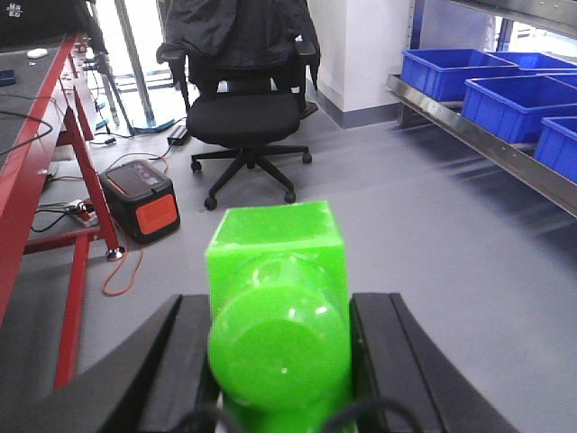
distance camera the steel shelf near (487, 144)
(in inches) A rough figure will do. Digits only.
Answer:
73
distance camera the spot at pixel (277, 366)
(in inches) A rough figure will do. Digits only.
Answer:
3
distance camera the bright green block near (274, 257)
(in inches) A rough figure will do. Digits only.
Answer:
4
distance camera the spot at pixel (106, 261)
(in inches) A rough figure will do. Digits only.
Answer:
74
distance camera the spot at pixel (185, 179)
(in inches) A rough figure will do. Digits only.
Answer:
94
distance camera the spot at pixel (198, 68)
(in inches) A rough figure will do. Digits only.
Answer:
86
